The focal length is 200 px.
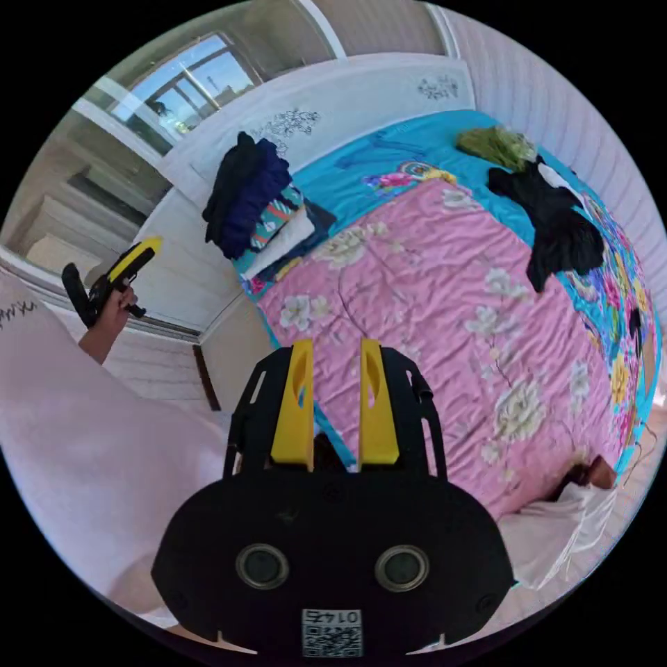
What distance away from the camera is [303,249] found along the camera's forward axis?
0.709 meters

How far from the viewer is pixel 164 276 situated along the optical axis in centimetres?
102.2

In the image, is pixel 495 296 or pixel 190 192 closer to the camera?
pixel 495 296

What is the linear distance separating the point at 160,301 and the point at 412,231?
5.625 ft

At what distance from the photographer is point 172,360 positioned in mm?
1302

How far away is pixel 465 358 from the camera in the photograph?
48.3cm

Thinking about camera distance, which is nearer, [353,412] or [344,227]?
[353,412]

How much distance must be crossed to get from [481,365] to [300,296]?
2.059ft

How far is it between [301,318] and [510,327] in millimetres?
672

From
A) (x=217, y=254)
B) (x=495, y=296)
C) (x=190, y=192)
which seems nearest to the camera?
(x=495, y=296)

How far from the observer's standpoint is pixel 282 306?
0.709m

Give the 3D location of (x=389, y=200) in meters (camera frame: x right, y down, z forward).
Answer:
(0.218, -0.568, 0.655)

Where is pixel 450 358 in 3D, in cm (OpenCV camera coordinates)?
(32.4, 4.7, 49.5)

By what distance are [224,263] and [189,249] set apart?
0.315 metres

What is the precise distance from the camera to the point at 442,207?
0.561 metres

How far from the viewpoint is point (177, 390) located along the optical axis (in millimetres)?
1211

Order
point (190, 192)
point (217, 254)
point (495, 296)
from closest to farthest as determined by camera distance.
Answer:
point (495, 296), point (190, 192), point (217, 254)

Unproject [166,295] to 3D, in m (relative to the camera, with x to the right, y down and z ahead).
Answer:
(-1.297, -0.350, 1.146)

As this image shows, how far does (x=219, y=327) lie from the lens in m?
1.782

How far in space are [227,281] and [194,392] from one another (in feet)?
3.195

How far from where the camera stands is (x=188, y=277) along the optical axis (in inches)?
46.32

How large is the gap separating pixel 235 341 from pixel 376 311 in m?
1.518

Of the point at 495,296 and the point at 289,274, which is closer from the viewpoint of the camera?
the point at 495,296
